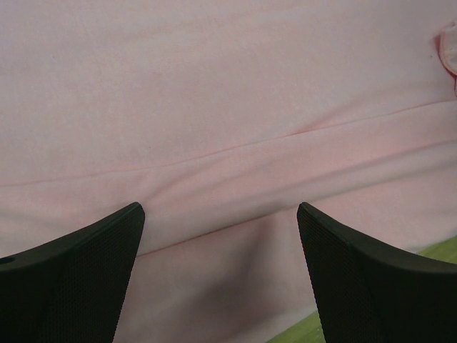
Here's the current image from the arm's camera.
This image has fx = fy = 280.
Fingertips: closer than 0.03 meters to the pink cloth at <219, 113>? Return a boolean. false
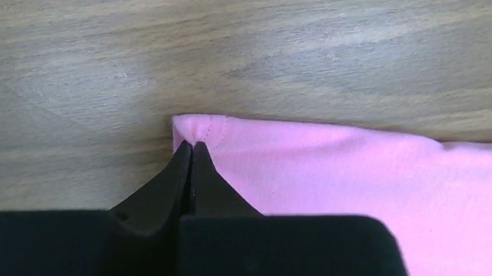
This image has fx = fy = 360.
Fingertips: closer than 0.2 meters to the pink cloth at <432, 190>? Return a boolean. true
